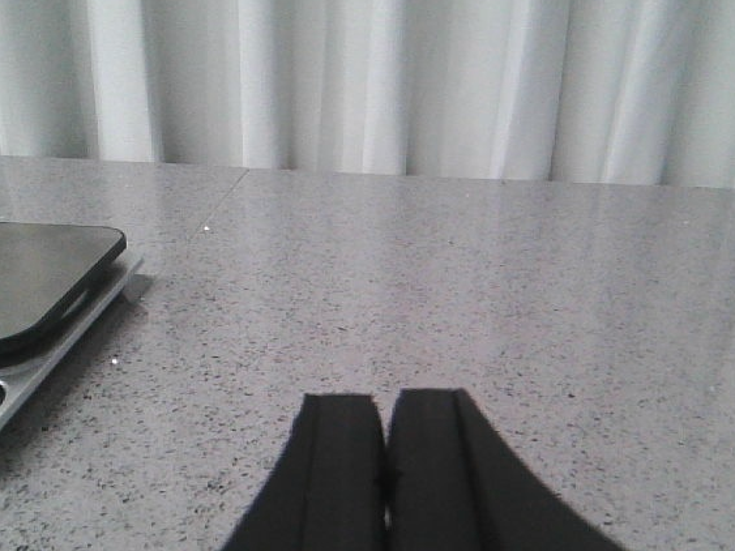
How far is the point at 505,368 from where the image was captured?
327mm

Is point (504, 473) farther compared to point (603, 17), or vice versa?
point (603, 17)

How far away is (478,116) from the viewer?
0.676 metres

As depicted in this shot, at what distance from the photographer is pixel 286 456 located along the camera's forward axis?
87 mm

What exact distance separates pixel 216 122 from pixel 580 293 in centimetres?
44.0

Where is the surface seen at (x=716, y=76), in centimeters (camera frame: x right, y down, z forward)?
(35.7, -20.4, 65.9)

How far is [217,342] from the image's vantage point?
341 millimetres

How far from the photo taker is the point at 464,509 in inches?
3.10

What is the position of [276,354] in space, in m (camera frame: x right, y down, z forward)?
(-0.047, 0.041, 0.332)

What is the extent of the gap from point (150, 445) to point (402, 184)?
1.462 ft

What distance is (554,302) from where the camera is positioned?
404mm

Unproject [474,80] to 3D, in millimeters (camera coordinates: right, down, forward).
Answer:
(111, -202, 663)

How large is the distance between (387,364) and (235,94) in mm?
442

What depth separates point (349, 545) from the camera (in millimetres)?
71

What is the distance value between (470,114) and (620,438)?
0.465 m

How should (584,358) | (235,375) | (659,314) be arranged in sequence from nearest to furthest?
1. (235,375)
2. (584,358)
3. (659,314)

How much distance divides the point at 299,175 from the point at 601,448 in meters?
0.472

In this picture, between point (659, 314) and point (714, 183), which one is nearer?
point (659, 314)

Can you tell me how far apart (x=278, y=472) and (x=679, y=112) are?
0.712 metres

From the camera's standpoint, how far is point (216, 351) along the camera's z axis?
332 mm

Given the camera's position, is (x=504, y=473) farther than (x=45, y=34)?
No

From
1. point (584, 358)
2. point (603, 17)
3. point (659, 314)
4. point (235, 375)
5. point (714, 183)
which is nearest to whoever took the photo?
point (235, 375)

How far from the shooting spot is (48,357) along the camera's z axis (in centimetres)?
28.2
